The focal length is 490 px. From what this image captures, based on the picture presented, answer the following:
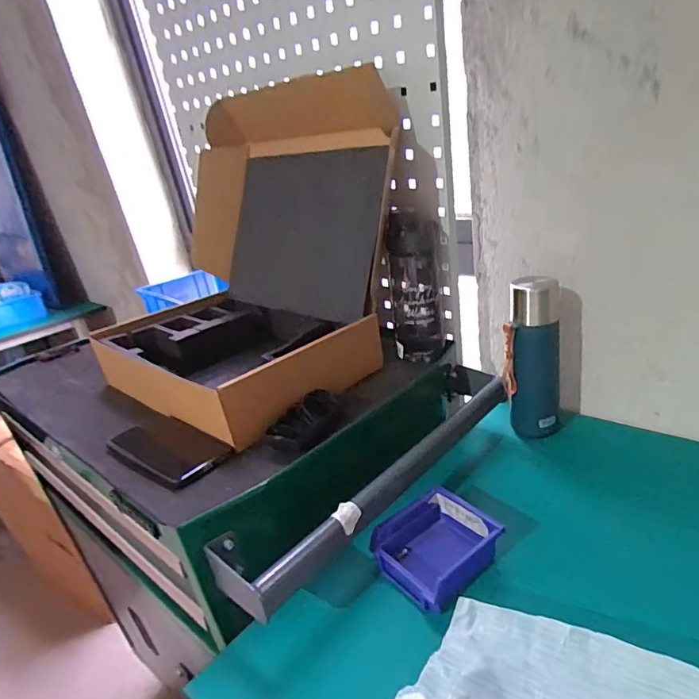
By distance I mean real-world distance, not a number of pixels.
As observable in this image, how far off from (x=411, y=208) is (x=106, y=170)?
1041 millimetres

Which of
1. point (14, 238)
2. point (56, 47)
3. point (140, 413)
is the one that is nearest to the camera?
point (140, 413)

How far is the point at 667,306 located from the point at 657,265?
56 mm

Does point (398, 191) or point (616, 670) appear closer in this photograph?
point (616, 670)

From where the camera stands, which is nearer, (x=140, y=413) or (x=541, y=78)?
(x=541, y=78)

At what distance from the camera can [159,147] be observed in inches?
57.74

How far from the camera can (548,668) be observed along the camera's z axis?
37.2 cm

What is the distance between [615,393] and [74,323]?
5.579 ft

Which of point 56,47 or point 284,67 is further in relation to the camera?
point 56,47

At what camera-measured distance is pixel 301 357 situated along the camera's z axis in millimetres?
609

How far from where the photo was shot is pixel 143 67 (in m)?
1.390

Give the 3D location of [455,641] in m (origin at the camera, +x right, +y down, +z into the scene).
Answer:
(0.095, 0.262, 0.410)

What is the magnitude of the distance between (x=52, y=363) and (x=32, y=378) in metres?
0.037

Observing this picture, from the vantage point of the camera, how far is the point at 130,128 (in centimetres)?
141.4

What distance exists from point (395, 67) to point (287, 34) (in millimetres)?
200

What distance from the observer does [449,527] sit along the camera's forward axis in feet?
1.820

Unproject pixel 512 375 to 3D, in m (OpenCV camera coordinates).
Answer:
(0.233, 0.039, 0.659)

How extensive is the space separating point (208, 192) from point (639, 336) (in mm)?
718

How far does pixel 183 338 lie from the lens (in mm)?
755

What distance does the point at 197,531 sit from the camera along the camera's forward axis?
0.460 meters

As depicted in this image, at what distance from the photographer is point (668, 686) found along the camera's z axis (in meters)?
0.327

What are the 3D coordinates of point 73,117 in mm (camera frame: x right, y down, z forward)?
(-674, -570, 1354)

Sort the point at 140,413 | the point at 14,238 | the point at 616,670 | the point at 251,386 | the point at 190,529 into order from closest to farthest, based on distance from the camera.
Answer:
the point at 616,670 → the point at 190,529 → the point at 251,386 → the point at 140,413 → the point at 14,238
